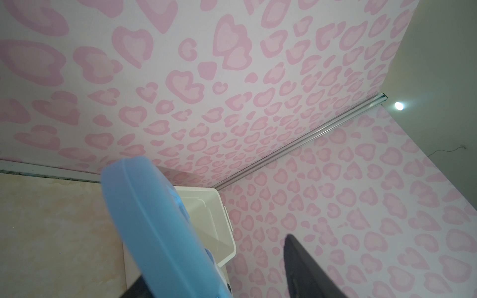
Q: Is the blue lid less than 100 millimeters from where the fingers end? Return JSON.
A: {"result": true}
